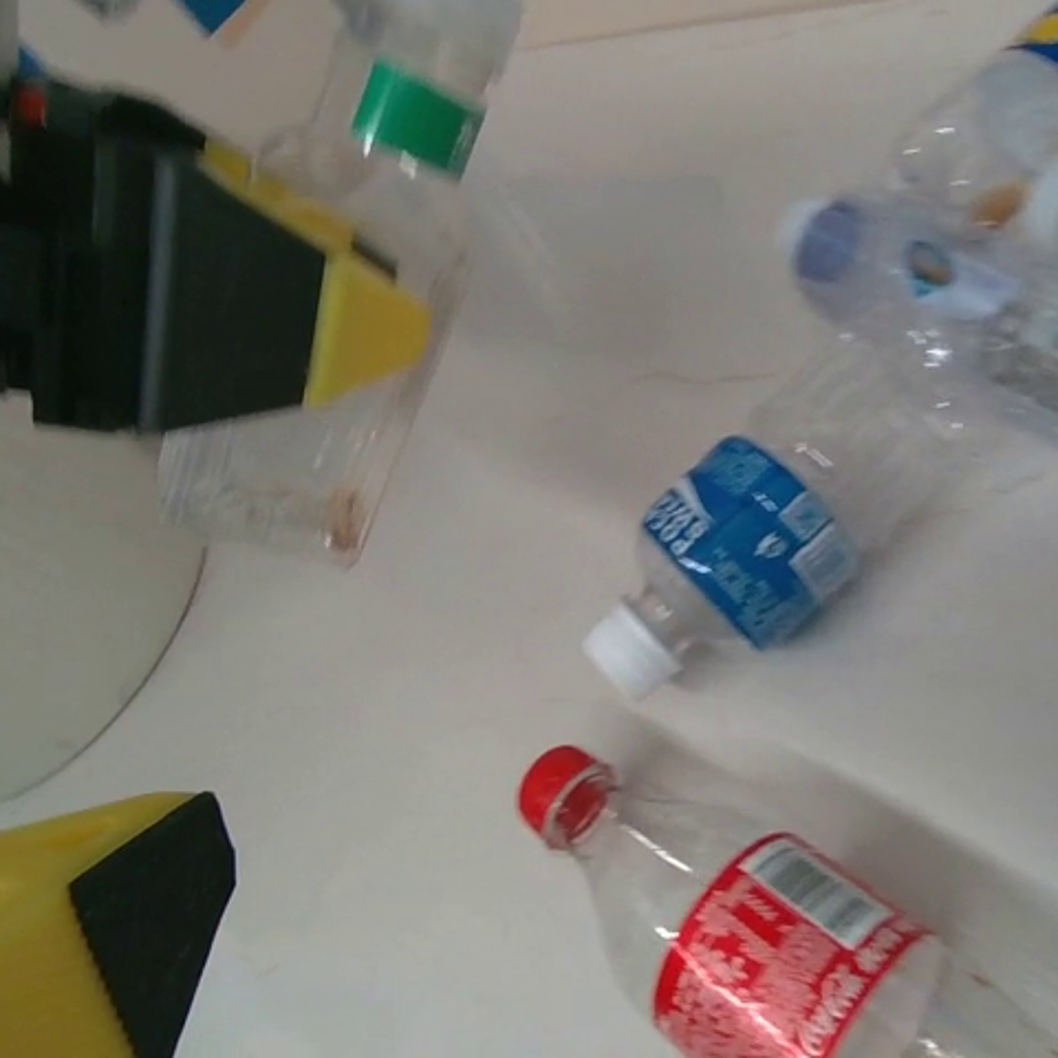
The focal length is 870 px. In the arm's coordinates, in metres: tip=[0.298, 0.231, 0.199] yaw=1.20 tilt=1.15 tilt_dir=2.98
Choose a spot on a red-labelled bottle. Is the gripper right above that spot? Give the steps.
Red-labelled bottle: pixel (794, 944)
Going straight down, the gripper lands at: (893, 1004)
Error right in the image ~ -0.020 m
Error up in the image ~ 0.013 m
Image right, in the arm's axes = (cos(yaw), sin(yaw)) = (cos(1.20), sin(1.20)) = (0.362, 0.932)
Image up, in the arm's axes = (-sin(yaw), cos(yaw)) = (-0.932, 0.362)
Move = error right * image right + error up * image up = -0.020 * (0.362, 0.932) + 0.013 * (-0.932, 0.362) = (-0.019, -0.014) m
Goal = tip + move = (0.298, 0.231) + (-0.019, -0.014) = (0.279, 0.217) m
Distance to move = sqrt((-0.019)**2 + (-0.014)**2) = 0.024 m
Lined up (within 0.02 m)? 0.024 >= 0.02, so no
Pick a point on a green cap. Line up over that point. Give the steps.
Green cap: pixel (415, 113)
Going straight down, the gripper lands at: (893, 1004)
Error right in the image ~ -0.059 m
Error up in the image ~ 0.180 m
Image right, in the arm's axes = (cos(yaw), sin(yaw)) = (cos(1.20), sin(1.20)) = (0.362, 0.932)
Image up, in the arm's axes = (-sin(yaw), cos(yaw)) = (-0.932, 0.362)
Move = error right * image right + error up * image up = -0.059 * (0.362, 0.932) + 0.180 * (-0.932, 0.362) = (-0.189, 0.010) m
Goal = tip + move = (0.298, 0.231) + (-0.189, 0.010) = (0.109, 0.241) m
Distance to move = sqrt((-0.189)**2 + 0.010**2) = 0.189 m
Lined up already (within 0.02 m)? 0.189 >= 0.02, so no
